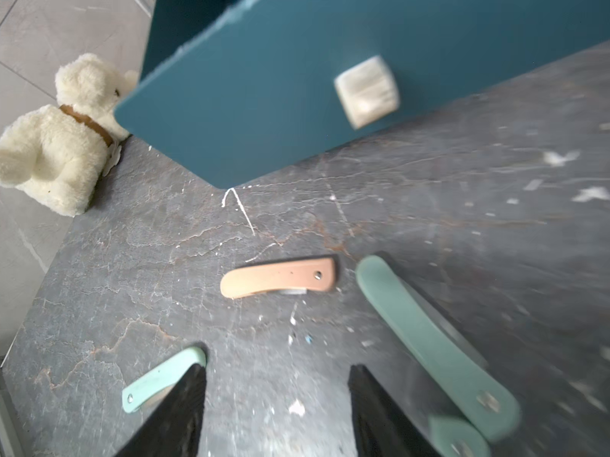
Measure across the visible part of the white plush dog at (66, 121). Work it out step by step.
Real size ~ 21.7 cm
Edges: (26, 193), (102, 60)
Size in pixels = sqrt((102 - 26)**2 + (193 - 60)**2) = 153 px
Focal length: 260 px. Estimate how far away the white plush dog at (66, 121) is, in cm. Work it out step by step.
Depth = focal length * real size / size in pixels = 260 * 21.7 / 153 = 36.9 cm
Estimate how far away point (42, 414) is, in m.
0.306
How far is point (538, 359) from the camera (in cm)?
12.3
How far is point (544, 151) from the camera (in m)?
0.147
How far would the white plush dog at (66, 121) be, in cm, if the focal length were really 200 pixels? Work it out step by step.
Depth = focal length * real size / size in pixels = 200 * 21.7 / 153 = 28.4 cm
